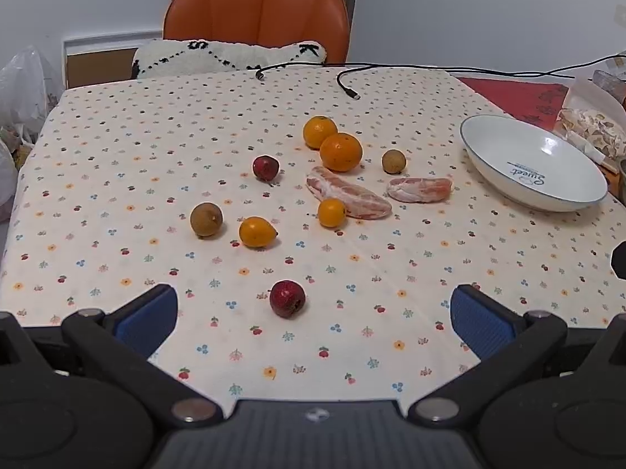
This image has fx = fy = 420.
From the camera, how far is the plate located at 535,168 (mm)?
508 mm
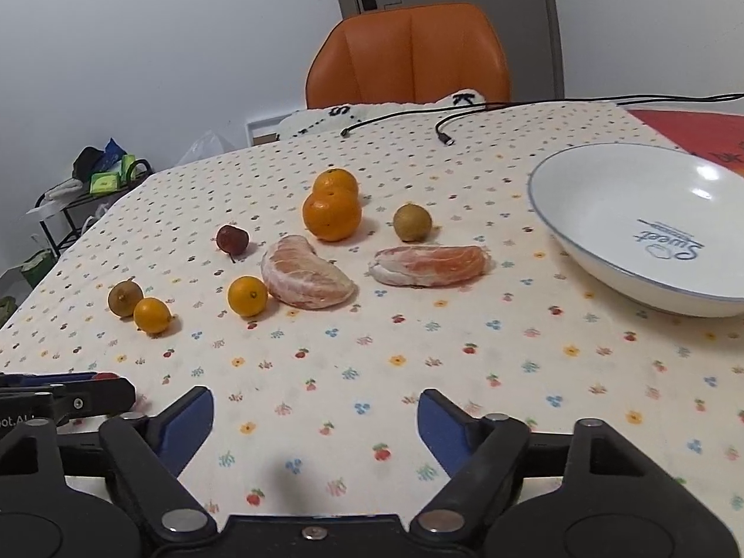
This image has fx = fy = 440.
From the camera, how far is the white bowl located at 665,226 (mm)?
241 mm
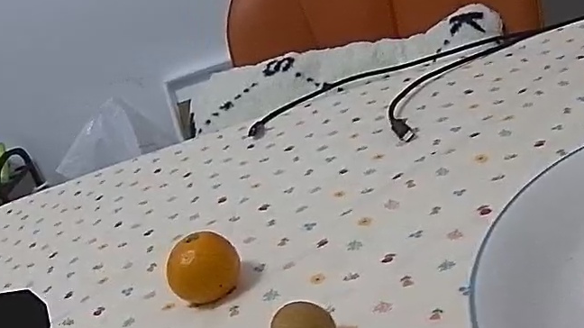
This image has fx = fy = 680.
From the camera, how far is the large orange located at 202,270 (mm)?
343 mm
